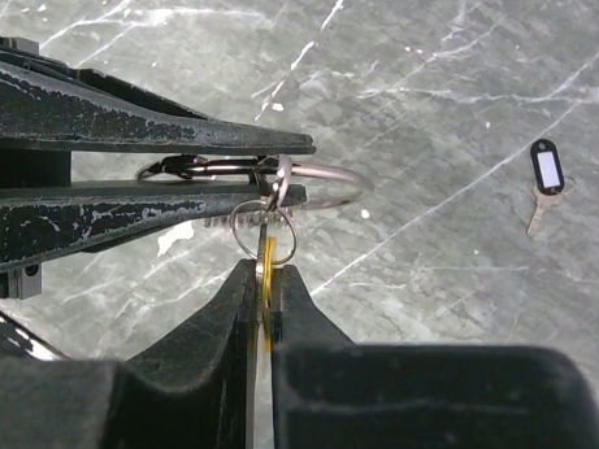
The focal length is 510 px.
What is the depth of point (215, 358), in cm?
7.9
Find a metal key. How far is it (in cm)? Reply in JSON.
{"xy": [545, 201], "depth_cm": 42.7}
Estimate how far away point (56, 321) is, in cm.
38.8
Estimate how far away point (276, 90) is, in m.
0.417
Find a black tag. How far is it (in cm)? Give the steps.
Position in the image: (545, 151)
Edge pixels: (541, 139), (553, 193)
Size in the image = sqrt((553 - 541)**2 + (193 - 139)**2) = 55 px
Actual size ~ 4.7 cm
Distance from the camera = focal length * actual size / size in the image = 510 * 4.7 / 55 = 43.6 cm
